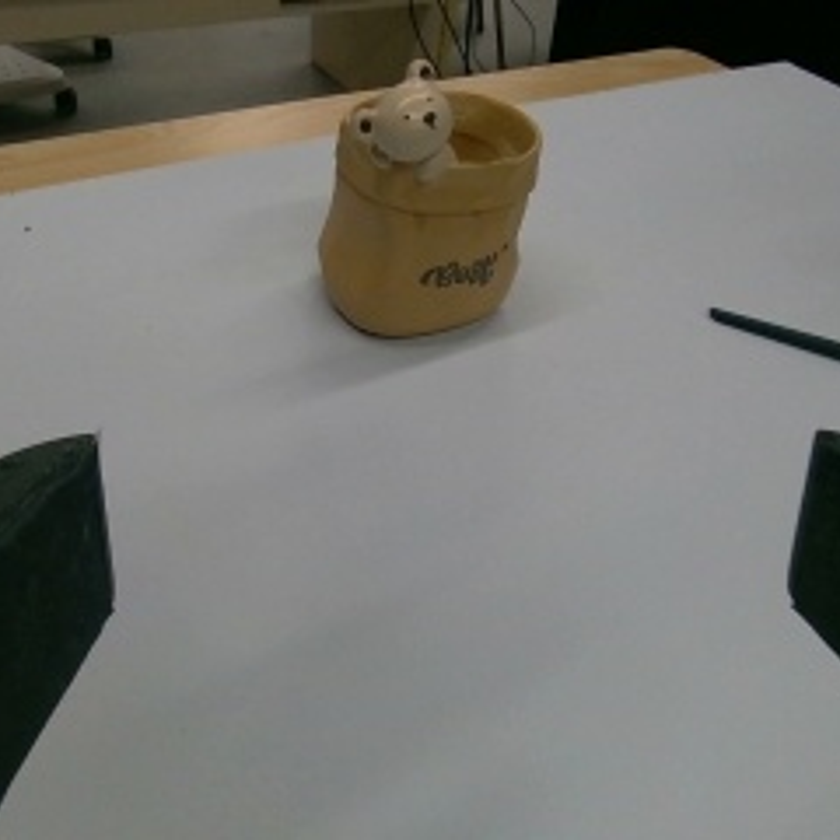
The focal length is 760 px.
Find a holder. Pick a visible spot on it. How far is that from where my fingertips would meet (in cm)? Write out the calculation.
Where the fingertips would meet: pixel (436, 469), depth ≈ 11.4 cm
Holder: pixel (432, 211), depth ≈ 27.5 cm
Ahead = object depth - fingertip depth = 27.5 - 11.4 = 16.1 cm
Right of the fingertips ≈ 1.2 cm
Down from the fingertips ≈ -8.3 cm
Distance = sqrt(ahead^2 + right^2 + down^2) = sqrt(16.1^2 + 1.2^2 + (-8.3)^2) = 18.2 cm
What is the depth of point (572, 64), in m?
0.626
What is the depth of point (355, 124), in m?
0.255
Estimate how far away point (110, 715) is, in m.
0.198
